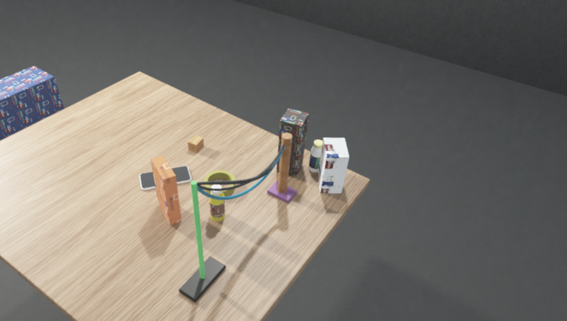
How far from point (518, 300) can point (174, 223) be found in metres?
1.891

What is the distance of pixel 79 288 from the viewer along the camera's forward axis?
1076 millimetres

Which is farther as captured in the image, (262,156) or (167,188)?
(262,156)

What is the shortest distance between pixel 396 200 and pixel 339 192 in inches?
56.99

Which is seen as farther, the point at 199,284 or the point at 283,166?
the point at 283,166

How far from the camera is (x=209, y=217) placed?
4.195ft

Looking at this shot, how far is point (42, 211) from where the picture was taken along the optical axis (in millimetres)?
1252

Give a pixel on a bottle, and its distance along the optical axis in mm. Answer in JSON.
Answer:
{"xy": [315, 156], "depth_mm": 1412}

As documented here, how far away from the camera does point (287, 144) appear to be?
1.221 m

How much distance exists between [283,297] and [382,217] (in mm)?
823

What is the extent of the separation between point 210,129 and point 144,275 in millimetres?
637

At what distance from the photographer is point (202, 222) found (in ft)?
4.138

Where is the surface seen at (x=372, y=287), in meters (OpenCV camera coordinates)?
(0.459, 0.656, 2.231)

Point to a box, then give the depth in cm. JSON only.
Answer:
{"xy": [166, 189], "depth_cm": 115.2}

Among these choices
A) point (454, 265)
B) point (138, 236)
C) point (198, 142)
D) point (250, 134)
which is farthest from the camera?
point (454, 265)

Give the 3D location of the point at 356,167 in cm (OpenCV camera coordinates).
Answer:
(49.1, 4.7, 293.2)

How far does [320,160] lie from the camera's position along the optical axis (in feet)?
4.566

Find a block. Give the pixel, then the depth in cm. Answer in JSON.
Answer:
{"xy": [196, 144], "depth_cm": 146.8}

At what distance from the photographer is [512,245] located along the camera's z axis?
2.509 m

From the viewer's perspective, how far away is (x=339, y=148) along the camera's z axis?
131.5cm
